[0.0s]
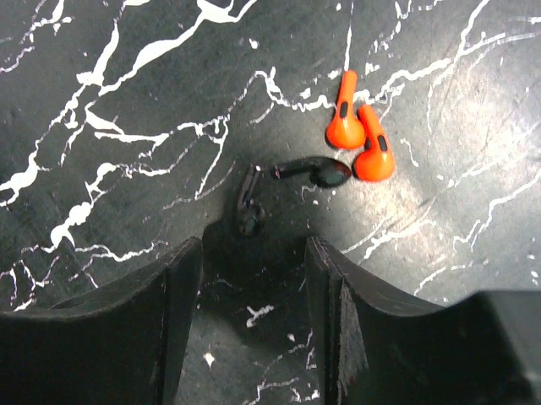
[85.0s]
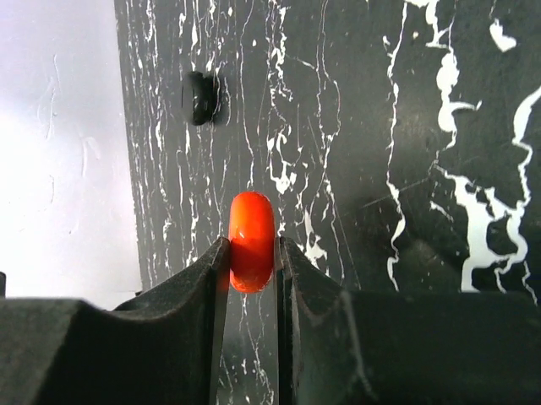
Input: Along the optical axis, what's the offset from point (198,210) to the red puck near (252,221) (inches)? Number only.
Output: -9.1
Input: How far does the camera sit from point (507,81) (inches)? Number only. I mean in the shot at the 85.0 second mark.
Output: 4.3
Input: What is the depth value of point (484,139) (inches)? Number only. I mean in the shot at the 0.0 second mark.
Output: 5.5
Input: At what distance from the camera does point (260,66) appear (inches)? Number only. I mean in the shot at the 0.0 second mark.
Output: 5.8
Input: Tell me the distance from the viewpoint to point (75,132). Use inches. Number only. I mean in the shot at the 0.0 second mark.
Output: 6.3
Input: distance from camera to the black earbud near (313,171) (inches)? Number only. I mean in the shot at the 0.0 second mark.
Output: 5.8
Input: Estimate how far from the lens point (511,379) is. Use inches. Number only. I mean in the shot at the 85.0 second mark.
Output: 1.2
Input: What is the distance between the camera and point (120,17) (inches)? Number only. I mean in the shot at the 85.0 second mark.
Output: 24.1
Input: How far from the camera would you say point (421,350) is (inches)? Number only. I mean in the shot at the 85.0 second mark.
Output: 1.2
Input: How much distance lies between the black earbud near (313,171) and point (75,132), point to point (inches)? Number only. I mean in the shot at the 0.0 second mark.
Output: 4.6
